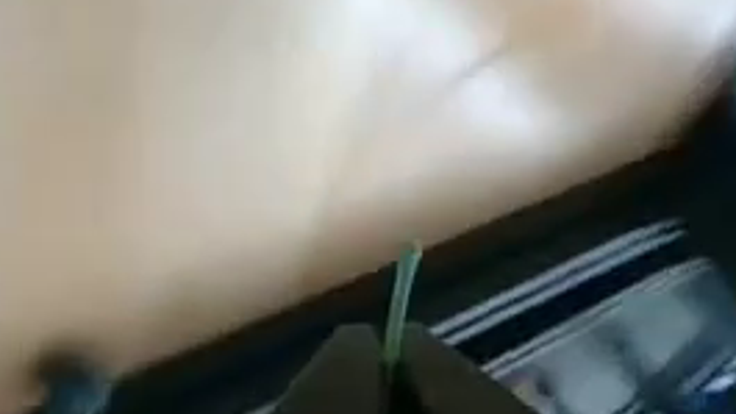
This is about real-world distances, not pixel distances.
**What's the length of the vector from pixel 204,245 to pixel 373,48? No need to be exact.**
5 centimeters

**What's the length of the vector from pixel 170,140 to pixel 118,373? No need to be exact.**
7 centimeters

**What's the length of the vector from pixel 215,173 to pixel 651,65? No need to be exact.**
13 centimeters

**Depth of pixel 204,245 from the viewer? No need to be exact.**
17 centimeters

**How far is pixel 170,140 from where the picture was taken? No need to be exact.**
14 centimeters

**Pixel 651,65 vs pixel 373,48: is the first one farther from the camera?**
yes

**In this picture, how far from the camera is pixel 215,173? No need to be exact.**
16 centimeters

